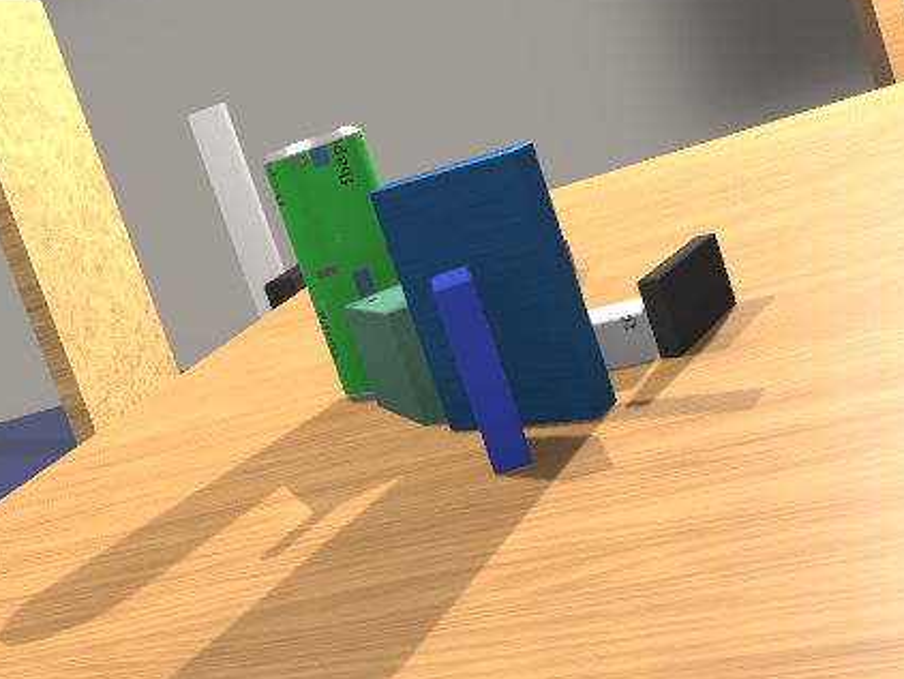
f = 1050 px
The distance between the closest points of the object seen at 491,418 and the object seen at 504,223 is 11 mm.
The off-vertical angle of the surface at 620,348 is 0°.
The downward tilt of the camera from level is 12°.
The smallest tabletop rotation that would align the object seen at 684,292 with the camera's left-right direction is 55°.
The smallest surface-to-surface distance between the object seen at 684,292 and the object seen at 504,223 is 44 mm.
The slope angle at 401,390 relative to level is 89°.
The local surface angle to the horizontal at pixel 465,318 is 90°.
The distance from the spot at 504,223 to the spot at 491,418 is 72 mm.
